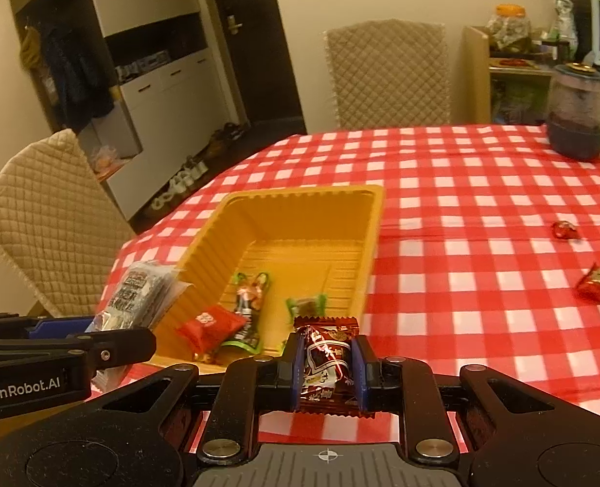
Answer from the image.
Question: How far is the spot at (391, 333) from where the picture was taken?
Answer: Close to 13.3 in.

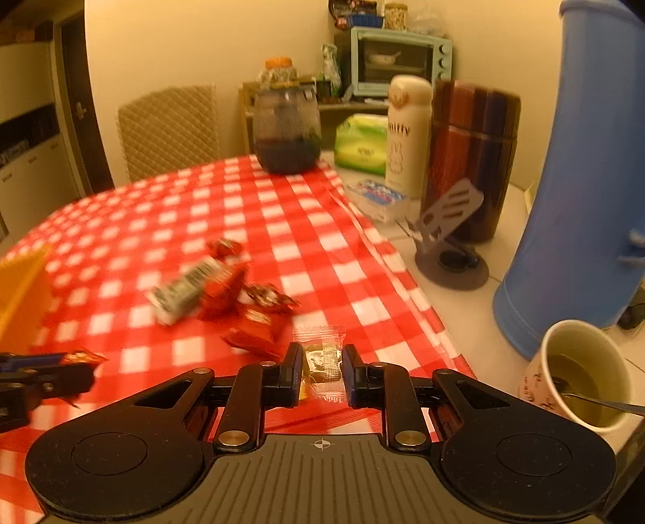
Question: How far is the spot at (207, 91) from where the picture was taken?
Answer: Close to 38.1 in.

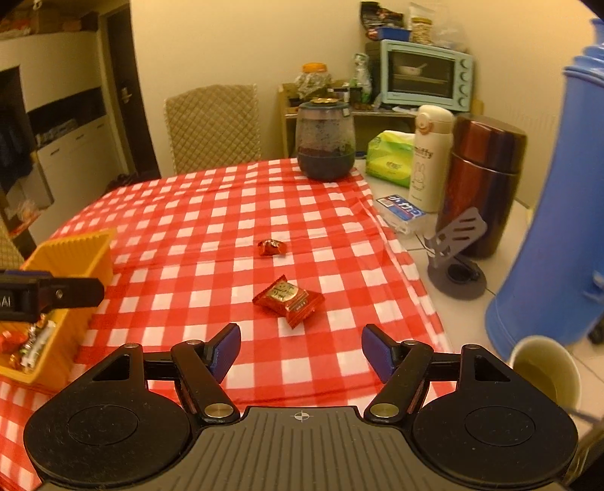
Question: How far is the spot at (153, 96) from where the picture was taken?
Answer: Close to 46.4 in.

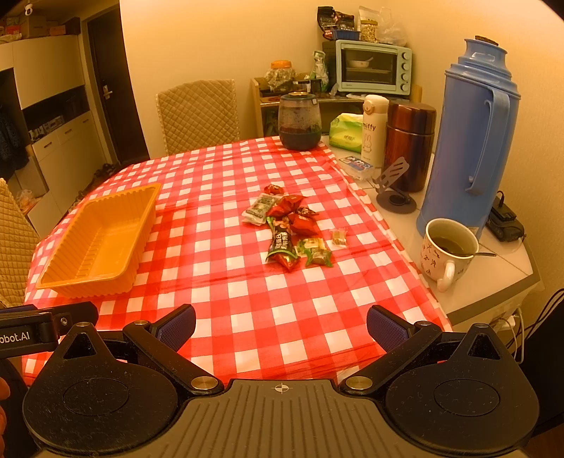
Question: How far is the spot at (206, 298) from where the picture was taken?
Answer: Close to 14.3 in.

